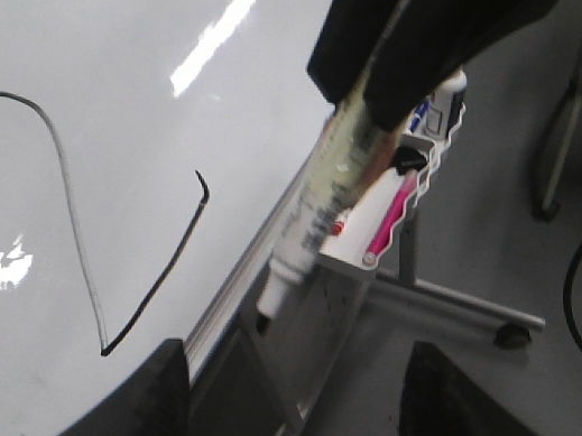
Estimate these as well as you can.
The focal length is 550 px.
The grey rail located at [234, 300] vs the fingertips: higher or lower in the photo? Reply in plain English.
The grey rail located at [234, 300] is higher in the photo.
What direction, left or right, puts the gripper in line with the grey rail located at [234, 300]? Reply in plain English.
The grey rail located at [234, 300] is positioned to the gripper's left.
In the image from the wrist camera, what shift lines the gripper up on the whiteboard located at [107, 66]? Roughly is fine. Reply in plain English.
Relative to where the gripper currently aims, the whiteboard located at [107, 66] lies 5 inches left and 2 inches up.
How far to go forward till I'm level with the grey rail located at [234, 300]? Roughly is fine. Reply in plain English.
Counting only the direction the gripper points, the grey rail located at [234, 300] is ahead of the jaw tips by 9 inches.
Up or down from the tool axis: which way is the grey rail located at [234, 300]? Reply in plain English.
For pointing at the grey rail located at [234, 300], the required vertical shift in gripper coordinates is down.
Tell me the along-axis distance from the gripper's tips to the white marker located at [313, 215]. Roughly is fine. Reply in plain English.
Moving straight along its axis, the tool tip reaches the level of the white marker located at [313, 215] after 3 inches.
